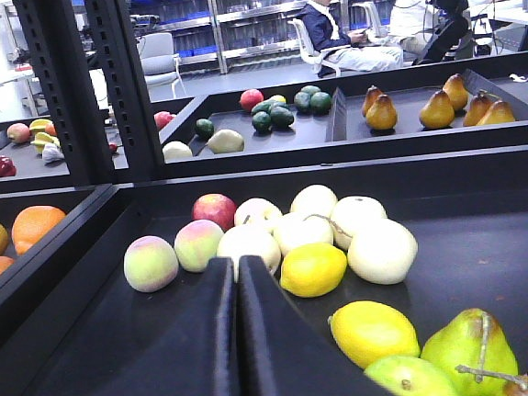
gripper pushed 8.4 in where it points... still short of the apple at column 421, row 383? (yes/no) no
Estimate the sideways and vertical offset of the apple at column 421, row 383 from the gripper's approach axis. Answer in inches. The gripper should go 5.7 in to the right and 7.9 in down.
